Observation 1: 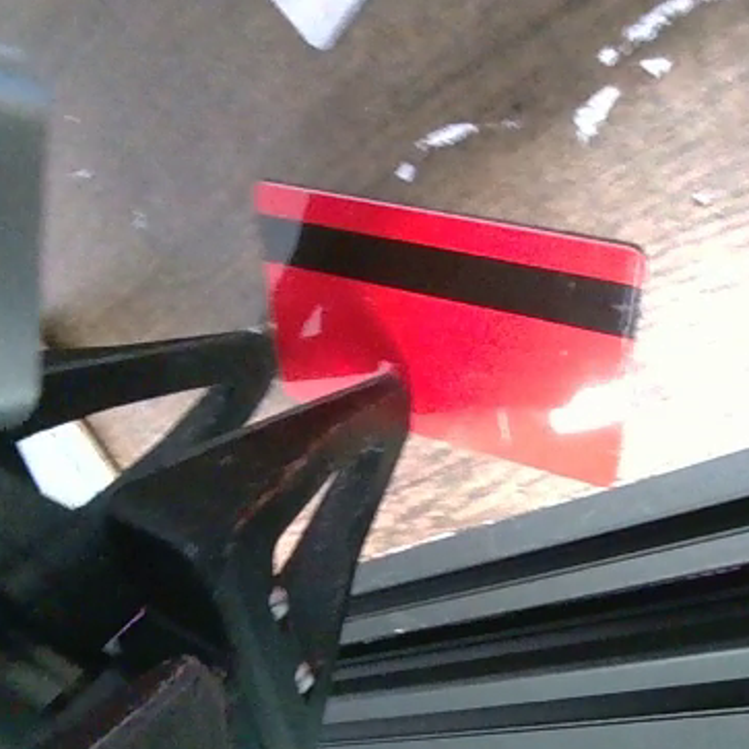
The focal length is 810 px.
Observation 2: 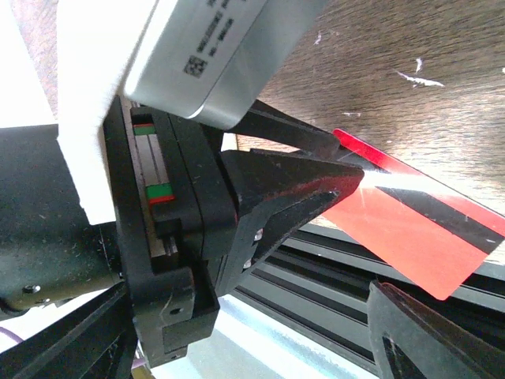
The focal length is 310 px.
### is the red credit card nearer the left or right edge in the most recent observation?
Right.

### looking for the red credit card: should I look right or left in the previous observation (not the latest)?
Right.

